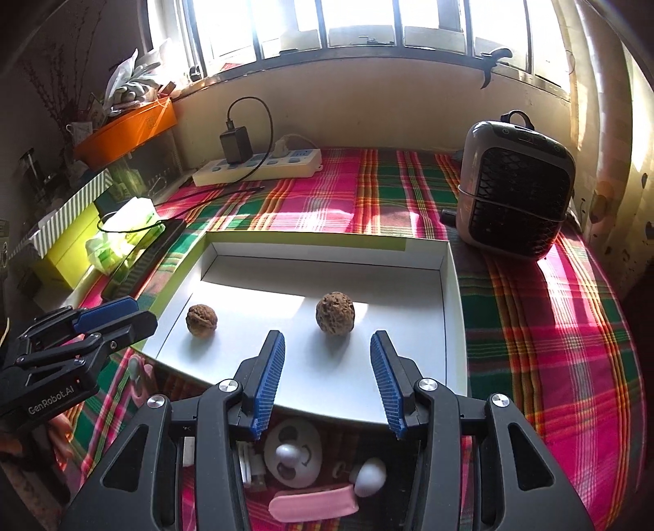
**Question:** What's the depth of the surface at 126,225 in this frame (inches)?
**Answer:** The surface at 126,225 sits about 11.5 inches away.

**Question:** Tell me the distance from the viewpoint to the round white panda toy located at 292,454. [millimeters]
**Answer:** Its depth is about 109 millimeters.

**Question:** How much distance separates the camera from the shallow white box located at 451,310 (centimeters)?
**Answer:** That's 16.6 centimeters.

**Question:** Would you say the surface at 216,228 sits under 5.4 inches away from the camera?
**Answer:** no

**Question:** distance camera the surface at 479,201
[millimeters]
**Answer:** 190 millimeters.

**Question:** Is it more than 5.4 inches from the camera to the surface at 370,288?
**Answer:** yes

